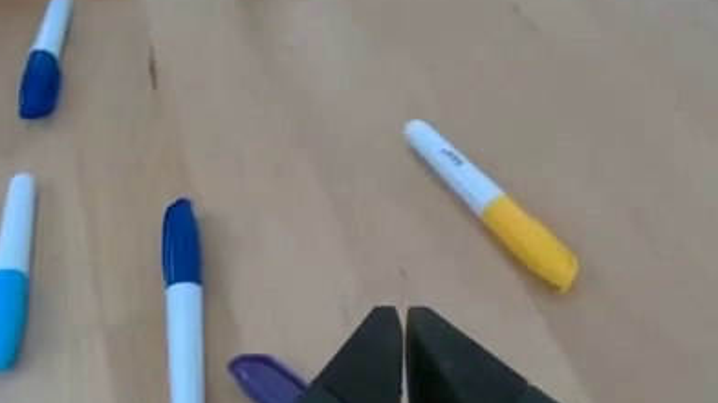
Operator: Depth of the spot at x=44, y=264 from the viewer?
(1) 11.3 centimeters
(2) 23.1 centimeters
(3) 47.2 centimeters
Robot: (2) 23.1 centimeters
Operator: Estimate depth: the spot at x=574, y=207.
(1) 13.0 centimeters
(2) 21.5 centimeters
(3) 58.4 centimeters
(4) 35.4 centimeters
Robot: (2) 21.5 centimeters
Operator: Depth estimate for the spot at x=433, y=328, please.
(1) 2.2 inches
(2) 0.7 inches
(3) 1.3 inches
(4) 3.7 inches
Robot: (4) 3.7 inches
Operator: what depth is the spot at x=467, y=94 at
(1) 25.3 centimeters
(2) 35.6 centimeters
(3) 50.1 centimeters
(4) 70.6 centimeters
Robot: (1) 25.3 centimeters
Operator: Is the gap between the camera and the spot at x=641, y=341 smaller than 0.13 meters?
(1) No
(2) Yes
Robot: (1) No
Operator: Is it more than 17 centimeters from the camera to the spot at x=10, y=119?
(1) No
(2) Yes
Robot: (2) Yes
